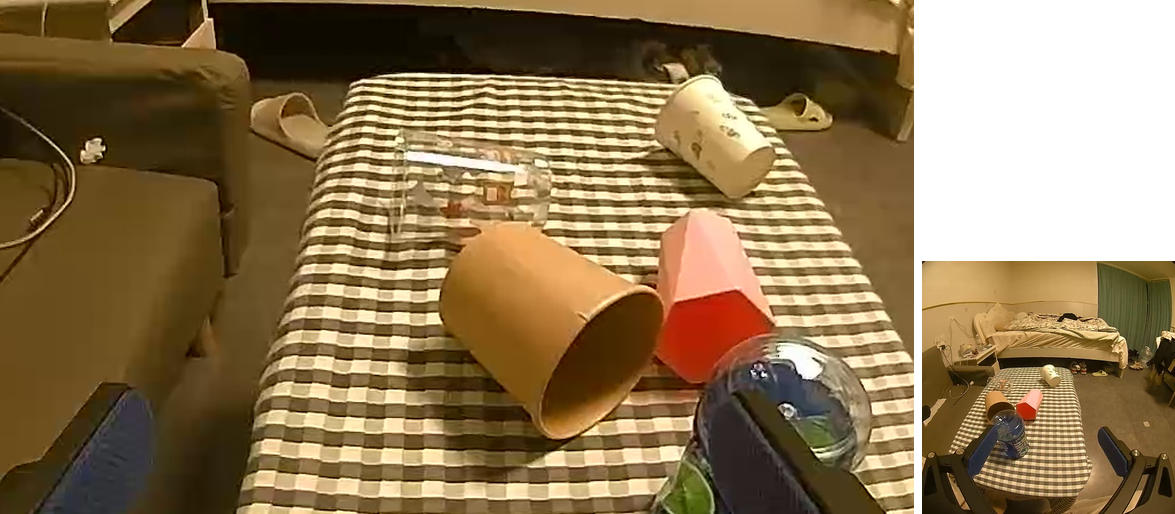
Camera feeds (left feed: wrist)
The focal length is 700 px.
Out of the pink faceted cup at (708, 293) and the white printed cup at (714, 136), the one further from the camera is the white printed cup.
The brown paper cup at (549, 328) measures 75mm across.
